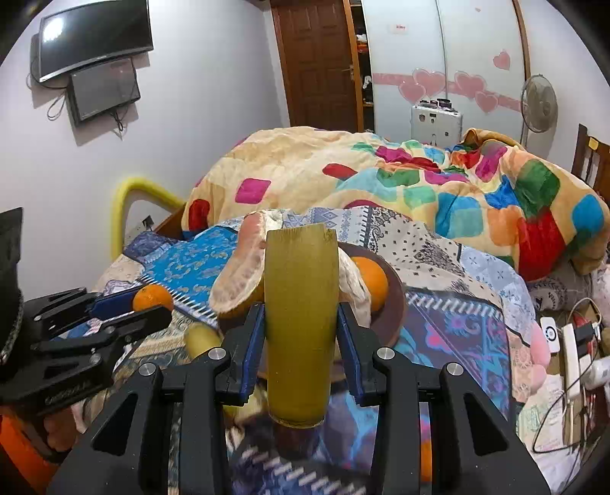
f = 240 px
Prompt: I'm trying to tell which is farther from the camera, the point at <302, 118> or the point at <241, 151>.
Response: The point at <302, 118>, by depth.

Prompt: What's the camera depth reading for the point at <426, 377>, in cm?
Response: It's 6.5 cm away.

Prompt: How far back from the lens is the point at <121, 120>, in cm?
Response: Somewhere near 83.1 cm.

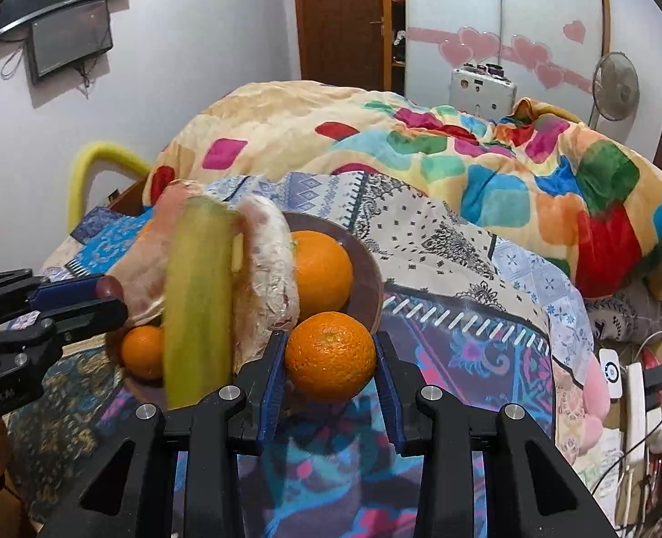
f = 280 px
Prompt: I'm trying to tell which is farther from the camera, the point at <359, 487> or the point at <158, 278>.
Response: The point at <158, 278>, by depth.

Prompt: What's the camera depth reading for the point at <204, 257>, in cm?
Response: It's 11.9 cm away.

Prompt: How far back from the lens is the point at <304, 373>, in cm?
Response: Somewhere near 9.8 cm.

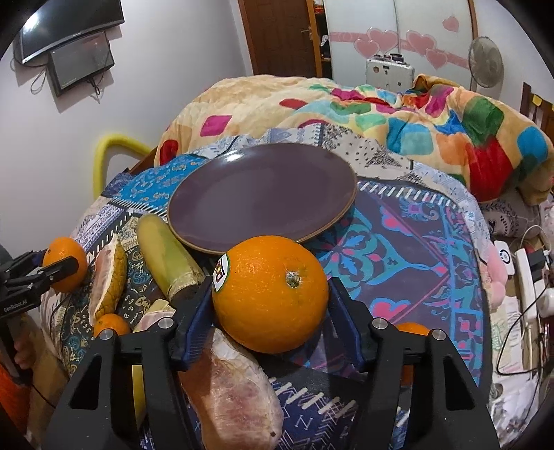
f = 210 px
Prompt: I'm trying to tell which is farther from the camera, the point at <265, 406> or the point at <113, 301>.
Response: The point at <113, 301>, by depth.

Prompt: What's the camera depth reading for the point at <192, 110>, in cm?
Response: It's 62.0 cm away.

Prompt: How far back from the lens is the point at <109, 323>, in cm?
Response: Somewhere near 11.3 cm.

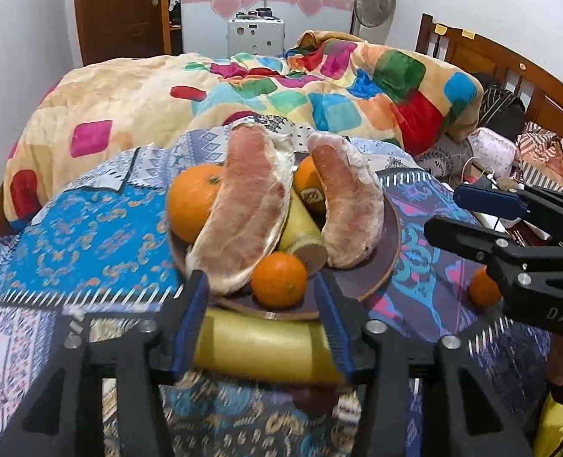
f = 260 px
Prompt: I'm trying to tell which is farther from the camera, the point at <399, 54> or the point at <78, 277>.
Response: The point at <399, 54>, by depth.

Prompt: What's the camera depth reading for the point at <445, 66>, in cm?
Response: It's 47.6 cm away.

Prompt: How far back from the lens is the point at <197, 318>, in cm?
Response: Somewhere near 8.9 cm.

